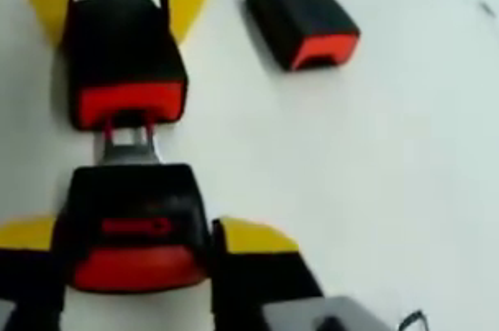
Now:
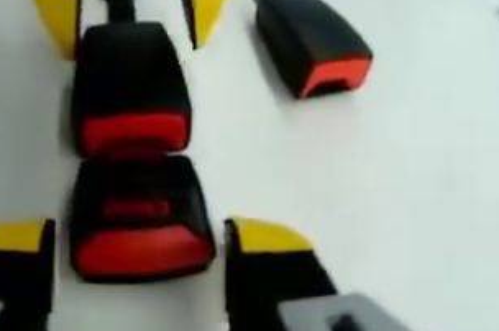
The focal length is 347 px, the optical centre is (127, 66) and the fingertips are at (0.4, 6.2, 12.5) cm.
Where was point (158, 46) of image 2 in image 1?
[149, 19]
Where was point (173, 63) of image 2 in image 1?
[166, 34]
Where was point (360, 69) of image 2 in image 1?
[347, 45]
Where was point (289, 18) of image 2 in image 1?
out of view
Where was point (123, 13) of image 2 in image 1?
out of view
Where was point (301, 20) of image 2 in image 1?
out of view
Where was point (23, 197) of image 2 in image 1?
[17, 179]
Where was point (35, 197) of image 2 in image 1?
[29, 178]
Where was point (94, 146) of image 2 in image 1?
[89, 117]
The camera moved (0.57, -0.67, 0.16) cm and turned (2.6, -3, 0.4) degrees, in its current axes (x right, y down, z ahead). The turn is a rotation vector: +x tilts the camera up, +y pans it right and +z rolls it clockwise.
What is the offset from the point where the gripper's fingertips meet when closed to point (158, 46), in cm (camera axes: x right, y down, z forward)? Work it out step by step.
Match in image 1: (149, 19)
Lens distortion: too large to triangulate
Depth ≈ 16.8 cm
Right of the camera = (x - centre x) * depth / focal length = (158 - 127) * 16.8 / 347 = 1.5 cm
Down from the camera = (y - centre y) * depth / focal length = (46 - 66) * 16.8 / 347 = -1.0 cm
Offset = (right, down, depth) - fingertips = (1.5, -1.0, 16.8) - (0.4, 6.2, 12.5) = (1.1, -7.2, 4.3) cm
Between the fingers? no
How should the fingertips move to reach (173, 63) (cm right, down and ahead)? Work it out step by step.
Match in image 1: (166, 34)
Lens distortion: small
Corrected for the turn = (166, 34) rotated by (-2.6, 3, -0.4) degrees = (184, 49)
Disparity in y = 49 - 63 = -14 px
Pixels from centre = 49 - 66 = -17 px
Depth = (focal length * move down - pixels from centre * move ahead) / disparity = (347 * (-0.67) - (-17) * 0.16) / (-14) = (-232.49 - (-2.72)) / (-14) = -229.77 / (-14) = 16.4 cm
Right of the camera = (x - centre x) * depth / focal length = (173 - 127) * 16.4 / 347 = 2.2 cm
Down from the camera = (y - centre y) * depth / focal length = (63 - 66) * 16.4 / 347 = -0.1 cm
Offset = (right, down, depth) - fingertips = (2.2, -0.1, 16.4) - (0.4, 6.2, 12.5) = (1.8, -6.3, 3.9) cm
Between the fingers? no
